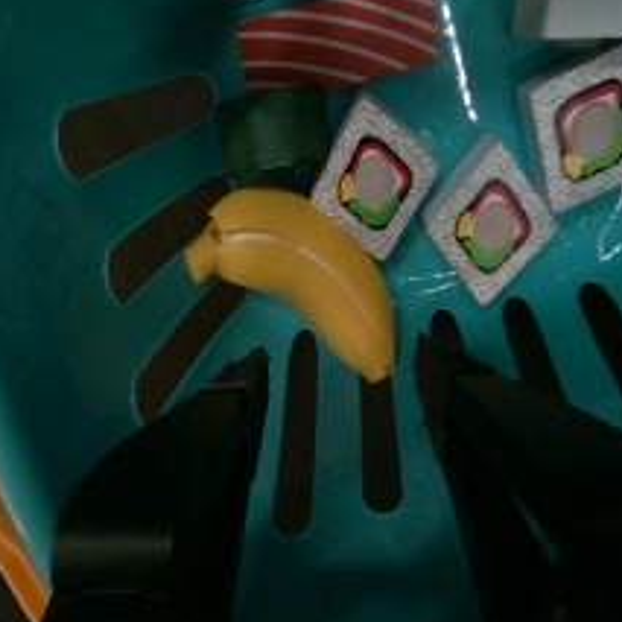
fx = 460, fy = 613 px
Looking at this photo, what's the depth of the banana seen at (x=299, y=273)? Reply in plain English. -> The range from the camera to the banana seen at (x=299, y=273) is 18.8 centimetres.
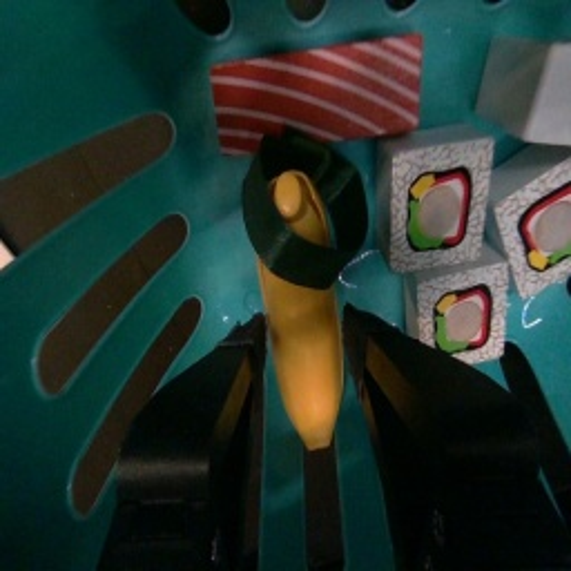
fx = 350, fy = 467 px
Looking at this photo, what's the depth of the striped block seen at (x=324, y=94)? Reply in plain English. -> The range from the camera to the striped block seen at (x=324, y=94) is 12.5 centimetres.
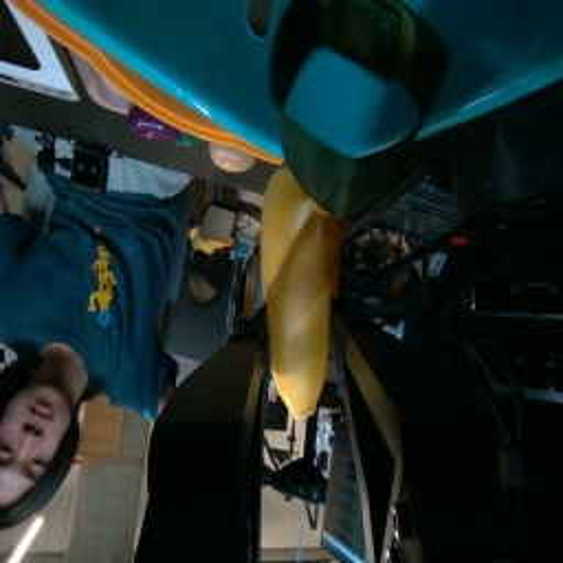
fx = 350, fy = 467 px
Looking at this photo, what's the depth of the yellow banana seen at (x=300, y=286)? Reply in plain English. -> The range from the camera to the yellow banana seen at (x=300, y=286) is 12.6 centimetres.
